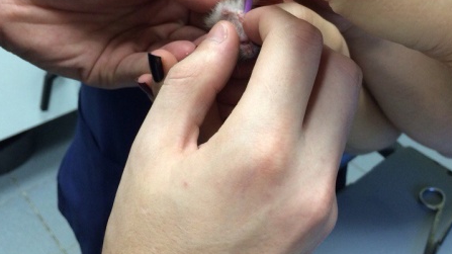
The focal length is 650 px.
Question: Where along the depth axis is the small furry animal, counting from the camera?
Answer: 32.8 centimeters

